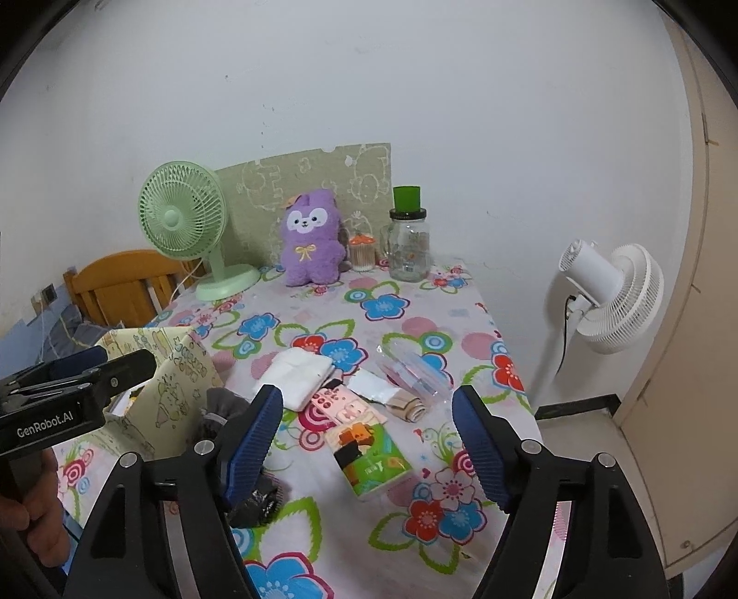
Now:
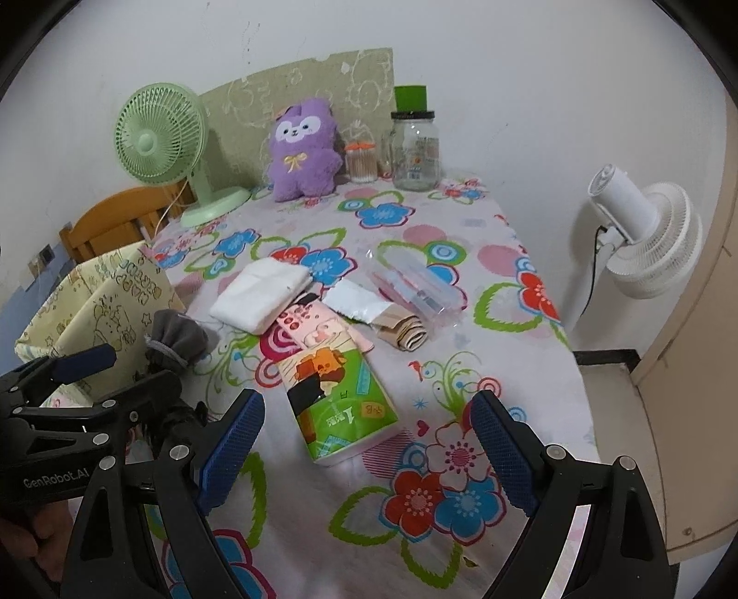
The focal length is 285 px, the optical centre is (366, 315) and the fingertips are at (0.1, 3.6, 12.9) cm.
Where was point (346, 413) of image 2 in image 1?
[378, 465]
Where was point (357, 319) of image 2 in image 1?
[374, 400]
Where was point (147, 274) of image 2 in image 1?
[196, 356]
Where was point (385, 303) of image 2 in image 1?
[394, 389]
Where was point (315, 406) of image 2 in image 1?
[356, 462]
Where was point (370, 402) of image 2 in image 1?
[393, 457]
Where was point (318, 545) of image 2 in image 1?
[362, 554]
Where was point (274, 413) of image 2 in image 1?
[320, 468]
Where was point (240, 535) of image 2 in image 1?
[302, 554]
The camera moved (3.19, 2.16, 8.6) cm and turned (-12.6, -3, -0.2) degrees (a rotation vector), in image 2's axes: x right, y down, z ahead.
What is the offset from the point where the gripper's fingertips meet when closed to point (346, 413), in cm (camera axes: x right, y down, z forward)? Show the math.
Match in image 1: (378, 465)
Lens distortion: noticeable, but triangulation still works here
Without the rotation = (378, 465) rotated by (12.6, 3, 0.2) degrees = (391, 393)
Parallax in x = 391 - 346 = 45 px
Pixels from centre = 391 - 366 = 25 px
Depth = (focal length · move right - pixels from centre · move ahead) / parallax = (285 · 3.19 - 25 · 8.6) / 45 = (909.15 - 215) / 45 = 694.15 / 45 = 15.4 cm
Right of the camera ≈ -1.1 cm
Down from the camera ≈ 5.5 cm
Offset = (right, down, depth) - fingertips = (-1.1, 5.5, 15.4) - (0.1, 3.6, 12.9) = (-1.2, 1.9, 2.5) cm
If I closed now, would that point be between the fingertips? no
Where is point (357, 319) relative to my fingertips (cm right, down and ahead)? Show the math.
Match in image 1: (374, 400)
Lens distortion: small
Without the rotation = (374, 400) rotated by (12.6, 3, 0.2) degrees = (388, 335)
Parallax in x = 388 - 357 = 31 px
Pixels from centre = 388 - 366 = 22 px
Depth = (focal length · move right - pixels from centre · move ahead) / parallax = (285 · 3.19 - 22 · 8.6) / 31 = (909.15 - 189.2) / 31 = 719.95 / 31 = 23.2 cm
Right of the camera = (x - centre x) · depth / focal length = (357 - 366) · 23.2 / 285 = -0.7 cm
Down from the camera = (y - centre y) · depth / focal length = (319 - 315) · 23.2 / 285 = 0.3 cm
Offset = (right, down, depth) - fingertips = (-0.7, 0.3, 23.2) - (0.1, 3.6, 12.9) = (-0.8, -3.3, 10.3) cm
If I closed now, would that point be between the fingertips? no
